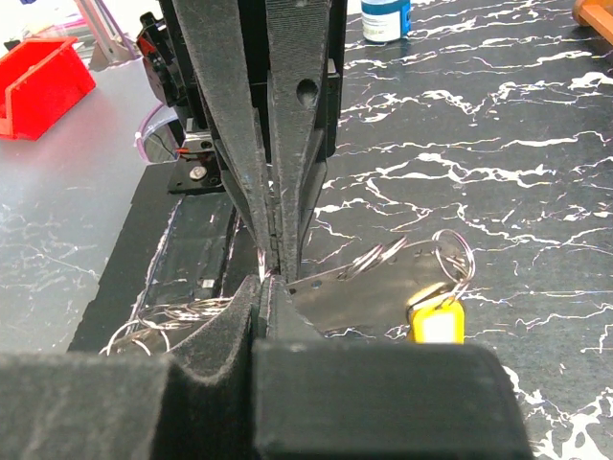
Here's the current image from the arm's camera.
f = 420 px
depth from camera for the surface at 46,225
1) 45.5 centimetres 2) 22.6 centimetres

1)

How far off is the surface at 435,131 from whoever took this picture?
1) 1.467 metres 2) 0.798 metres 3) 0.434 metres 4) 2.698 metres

3)

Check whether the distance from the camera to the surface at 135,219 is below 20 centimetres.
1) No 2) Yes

1)

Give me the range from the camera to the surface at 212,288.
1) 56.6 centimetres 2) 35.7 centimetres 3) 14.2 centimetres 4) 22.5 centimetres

2)

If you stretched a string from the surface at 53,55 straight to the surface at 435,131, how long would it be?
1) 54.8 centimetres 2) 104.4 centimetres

1)

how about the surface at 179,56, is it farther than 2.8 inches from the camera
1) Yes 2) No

1)

